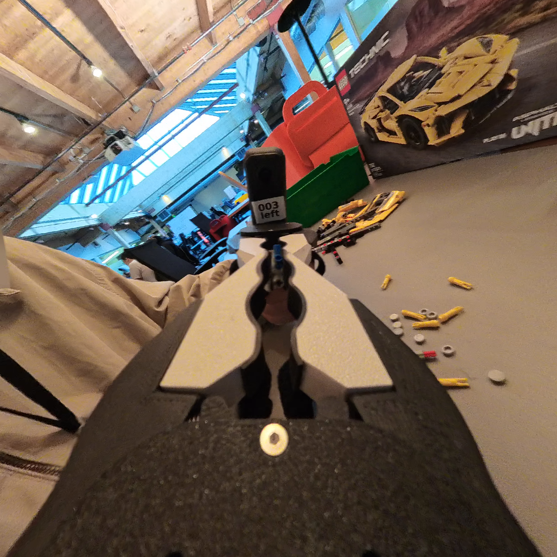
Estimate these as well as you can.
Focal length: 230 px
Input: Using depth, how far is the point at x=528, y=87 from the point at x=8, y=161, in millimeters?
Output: Best guess: 5215 mm.
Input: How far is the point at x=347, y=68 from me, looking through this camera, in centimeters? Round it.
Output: About 50 cm from the camera.
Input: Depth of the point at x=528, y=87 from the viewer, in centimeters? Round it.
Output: That's 29 cm.
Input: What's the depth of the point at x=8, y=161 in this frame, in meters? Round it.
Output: 3.25 m.
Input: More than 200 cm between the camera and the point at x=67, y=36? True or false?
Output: True.
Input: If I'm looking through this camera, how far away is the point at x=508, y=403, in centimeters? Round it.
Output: 14 cm.
